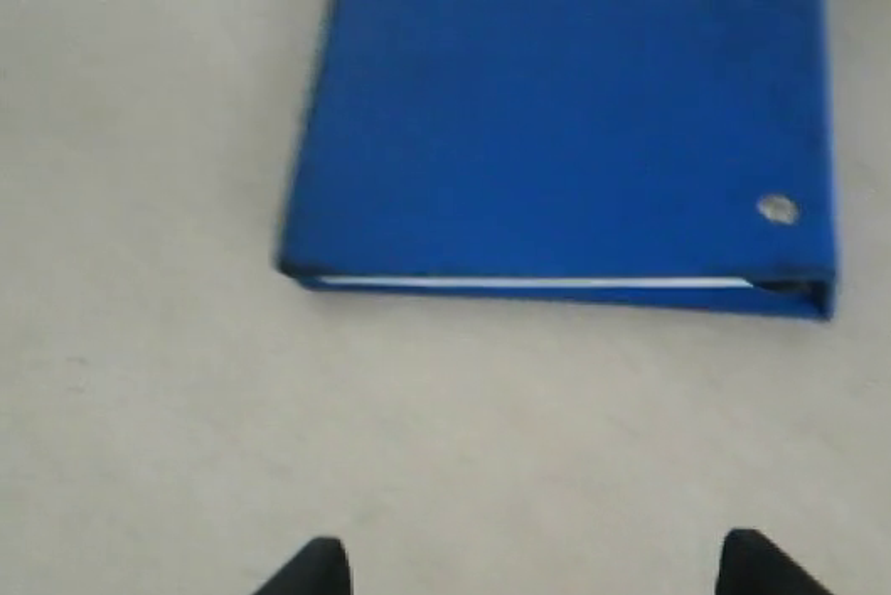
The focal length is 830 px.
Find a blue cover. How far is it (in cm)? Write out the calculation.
Pixel: (583, 150)
Edges: (298, 158), (829, 158)
Apparent span = 829 - 298 = 531 px
True span ≈ 14.7 cm
Distance = focal length * true span / apparent span = 830 * 14.7 / 531 = 23.0 cm
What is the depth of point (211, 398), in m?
0.234
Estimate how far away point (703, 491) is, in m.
0.201
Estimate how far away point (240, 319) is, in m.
0.243
